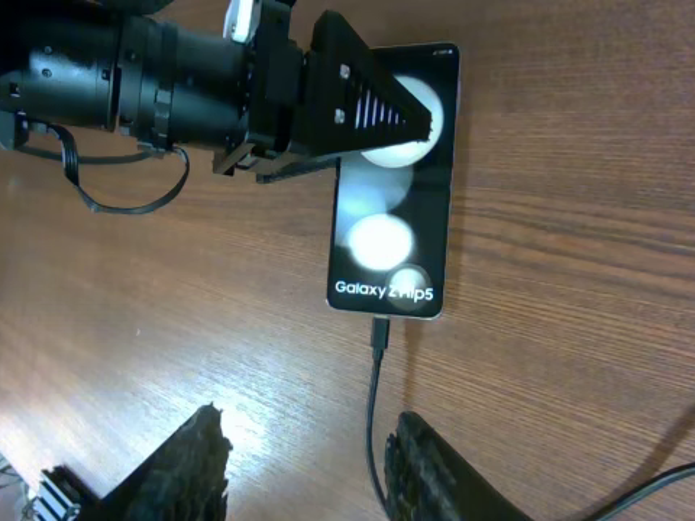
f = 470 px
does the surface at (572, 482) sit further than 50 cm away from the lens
No

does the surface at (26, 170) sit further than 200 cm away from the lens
No

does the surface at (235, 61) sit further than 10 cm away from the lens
Yes

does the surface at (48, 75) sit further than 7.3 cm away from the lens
Yes

